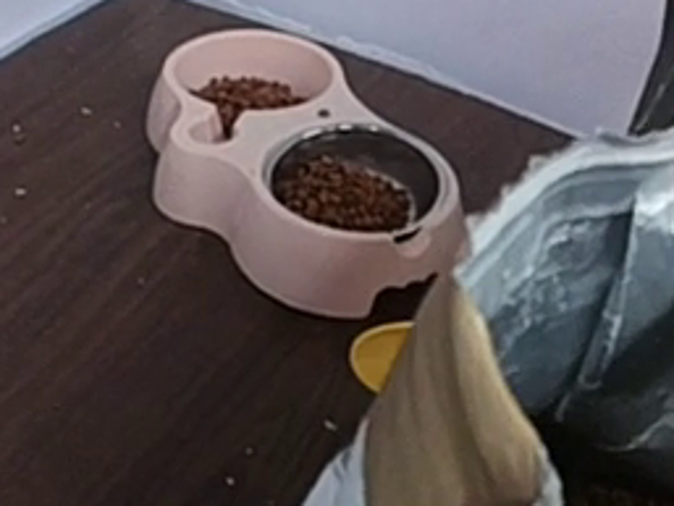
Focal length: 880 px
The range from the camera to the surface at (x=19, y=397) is 47.9 cm.
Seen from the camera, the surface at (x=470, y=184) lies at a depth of 67.3 cm.
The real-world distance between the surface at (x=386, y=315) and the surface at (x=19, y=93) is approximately 39.1 cm.
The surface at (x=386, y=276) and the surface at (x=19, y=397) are 23.0 cm apart.
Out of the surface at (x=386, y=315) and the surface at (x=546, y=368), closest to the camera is the surface at (x=546, y=368).
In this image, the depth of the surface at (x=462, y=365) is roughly 10.0 cm.
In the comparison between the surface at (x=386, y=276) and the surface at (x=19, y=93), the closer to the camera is the surface at (x=386, y=276).
